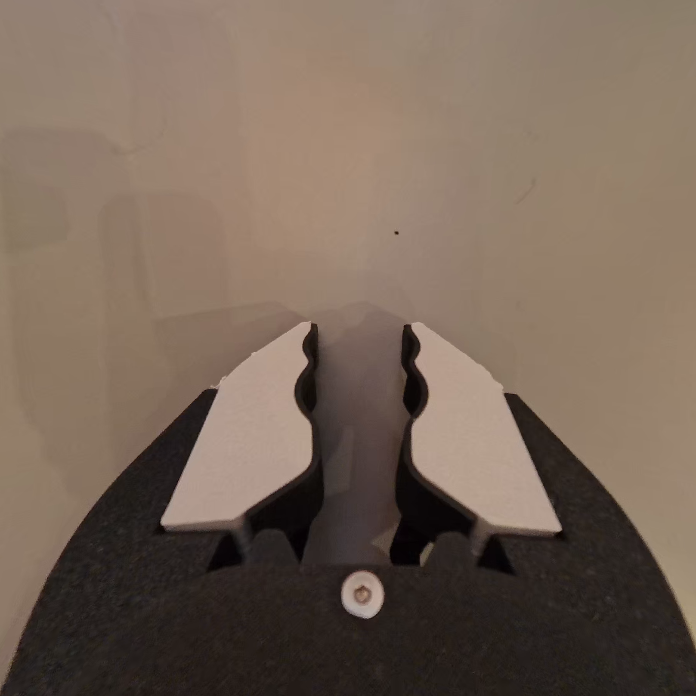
- In this image, which is closer: point x=474, y=543 or point x=196, y=233?
= point x=474, y=543
- Depth comparison between point x=66, y=27 and point x=664, y=481: which is farther?
= point x=66, y=27
- Give me the direct distance from point x=66, y=27 to point x=71, y=644. Report lengths in mm. Number only.
= 263
- Estimate the real-world distance between point x=474, y=543 and point x=693, y=601. Report lengths in mm. Number only.
= 134
